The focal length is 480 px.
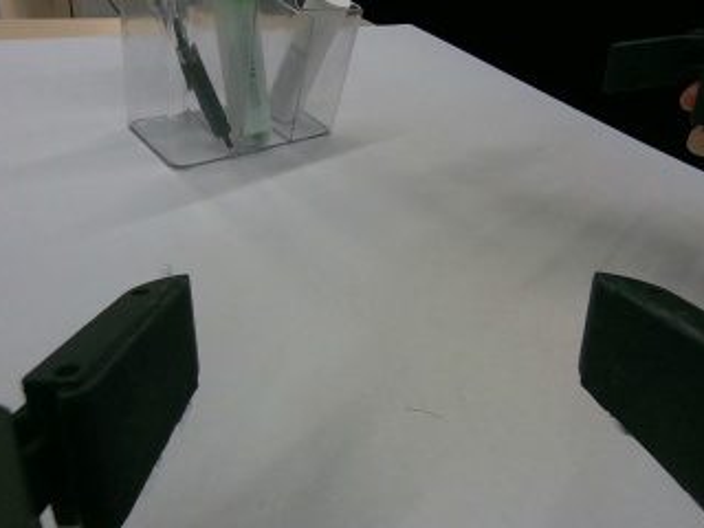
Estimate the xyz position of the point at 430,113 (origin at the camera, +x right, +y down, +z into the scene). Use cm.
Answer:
(7.0, -13.4, 42.5)

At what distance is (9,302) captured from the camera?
0.179 metres

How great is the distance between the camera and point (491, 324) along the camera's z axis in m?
0.237

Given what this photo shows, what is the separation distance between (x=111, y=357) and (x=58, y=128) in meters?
0.260

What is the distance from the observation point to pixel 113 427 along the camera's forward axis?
0.065m

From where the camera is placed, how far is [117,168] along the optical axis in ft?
0.841

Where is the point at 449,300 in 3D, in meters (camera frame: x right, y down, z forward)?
(0.050, 0.018, 0.243)

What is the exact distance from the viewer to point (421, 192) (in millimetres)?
316

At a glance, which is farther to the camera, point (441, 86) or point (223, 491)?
point (441, 86)

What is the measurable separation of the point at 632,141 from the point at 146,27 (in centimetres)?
47.9

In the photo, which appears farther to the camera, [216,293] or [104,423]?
[216,293]

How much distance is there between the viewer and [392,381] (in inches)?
7.73

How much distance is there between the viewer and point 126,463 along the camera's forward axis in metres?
0.068

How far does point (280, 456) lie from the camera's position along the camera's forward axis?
6.33 inches

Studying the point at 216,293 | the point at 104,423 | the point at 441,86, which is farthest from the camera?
the point at 441,86

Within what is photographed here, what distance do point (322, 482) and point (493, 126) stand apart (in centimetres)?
37.2

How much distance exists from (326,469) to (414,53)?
506 millimetres

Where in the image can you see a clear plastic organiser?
(159, 75)
